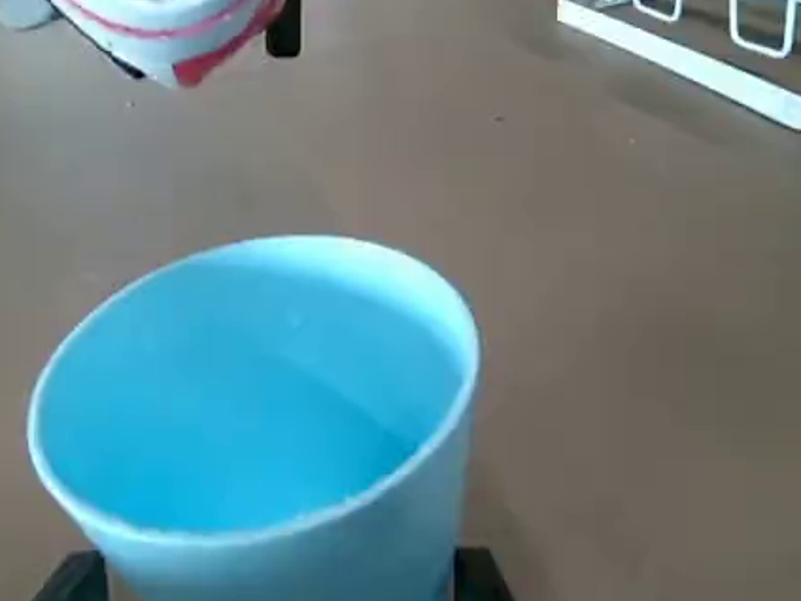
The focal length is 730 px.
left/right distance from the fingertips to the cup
left: 0.005 m

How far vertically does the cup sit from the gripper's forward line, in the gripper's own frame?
up: 0.017 m

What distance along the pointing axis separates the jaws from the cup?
0.018 m

